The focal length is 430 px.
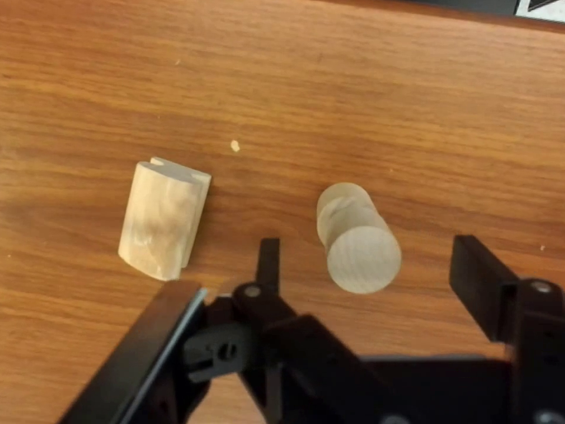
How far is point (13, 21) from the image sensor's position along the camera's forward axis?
0.710 ft

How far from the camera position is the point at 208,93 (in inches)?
8.58

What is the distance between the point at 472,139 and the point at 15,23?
232 mm

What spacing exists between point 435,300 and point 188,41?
0.188 metres

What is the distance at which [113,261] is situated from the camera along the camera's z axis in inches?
9.71

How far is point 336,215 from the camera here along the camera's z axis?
0.603 ft

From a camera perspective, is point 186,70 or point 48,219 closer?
point 186,70

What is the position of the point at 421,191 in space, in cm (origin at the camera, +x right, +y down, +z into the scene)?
(7.2, -1.1, 22.2)

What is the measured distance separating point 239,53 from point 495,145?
0.444 feet

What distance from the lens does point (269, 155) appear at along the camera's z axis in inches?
8.80

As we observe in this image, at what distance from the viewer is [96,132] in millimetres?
227

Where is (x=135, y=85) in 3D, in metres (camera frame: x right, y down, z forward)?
(-0.074, -0.063, 0.220)

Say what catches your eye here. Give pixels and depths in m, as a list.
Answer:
- circular block [364, 261]: 0.159 m

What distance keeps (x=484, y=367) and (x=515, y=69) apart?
0.550ft

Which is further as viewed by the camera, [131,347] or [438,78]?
[438,78]

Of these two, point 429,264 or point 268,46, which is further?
point 429,264

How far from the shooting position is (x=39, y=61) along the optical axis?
0.723 ft

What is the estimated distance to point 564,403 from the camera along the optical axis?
69 millimetres
